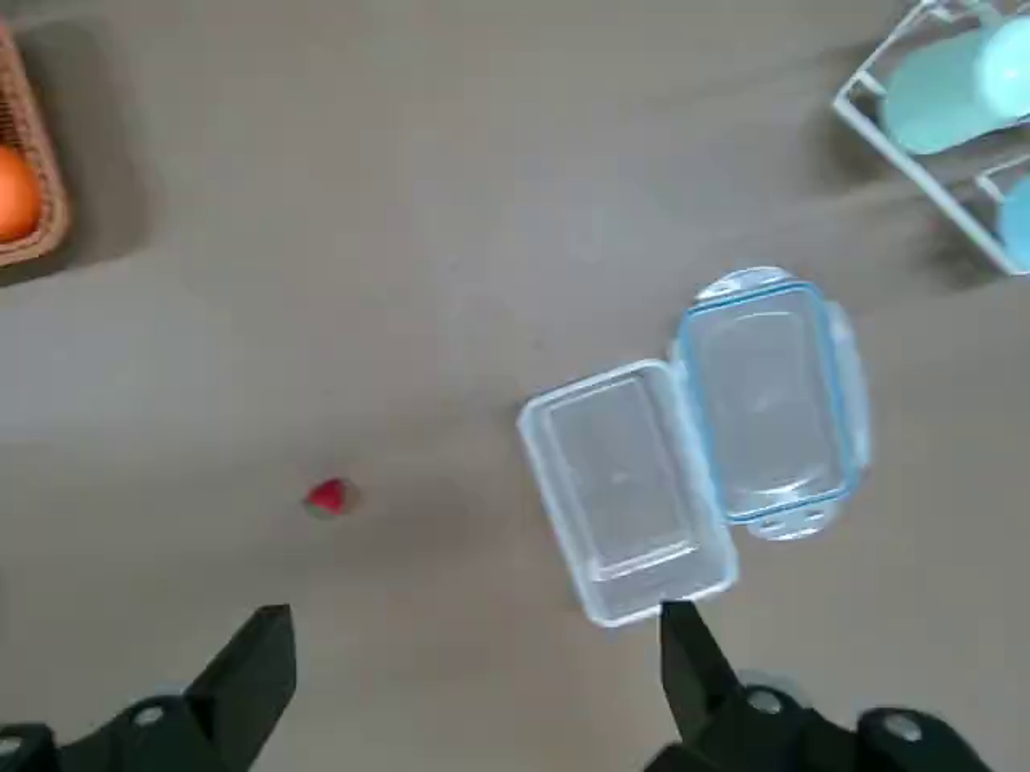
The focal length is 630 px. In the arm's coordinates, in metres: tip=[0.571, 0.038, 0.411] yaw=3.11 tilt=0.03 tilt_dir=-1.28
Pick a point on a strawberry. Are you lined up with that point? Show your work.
Strawberry: at (329, 499)
Where the gripper would land: (513, 410)
Error right in the image ≈ -0.166 m
Error up in the image ≈ -0.077 m
Image right, in the arm's axes = (cos(yaw), sin(yaw)) = (cos(3.11), sin(3.11)) = (-1.000, 0.032)
Image up, in the arm's axes = (-sin(yaw), cos(yaw)) = (-0.032, -1.000)
Move = error right × image right + error up × image up = -0.166 × (-1.000, 0.032) + (-0.077) × (-0.032, -1.000) = (0.168, 0.072) m
Target = tip + move = (0.571, 0.038) + (0.168, 0.072) = (0.739, 0.110) m
Length of the move = √(0.168² + 0.072²) = 0.183 m
Lined up (within 0.02 m)? 0.183 ≥ 0.02, so no
